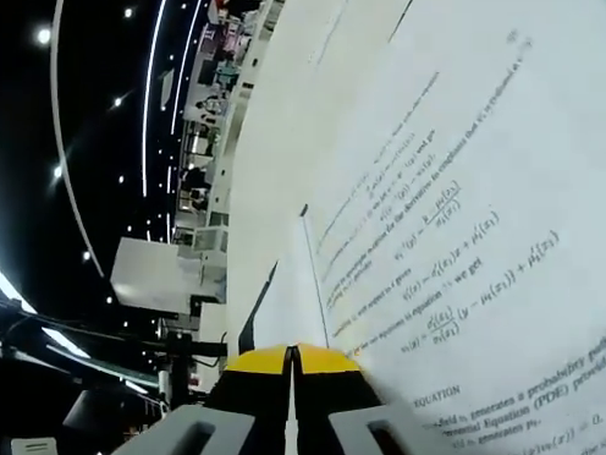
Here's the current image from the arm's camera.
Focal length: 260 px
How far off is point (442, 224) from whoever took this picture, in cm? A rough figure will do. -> 7cm
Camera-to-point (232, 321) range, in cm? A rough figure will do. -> 46cm
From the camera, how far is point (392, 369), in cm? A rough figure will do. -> 7cm
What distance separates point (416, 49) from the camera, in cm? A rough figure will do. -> 8cm
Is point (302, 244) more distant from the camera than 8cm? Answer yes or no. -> Yes
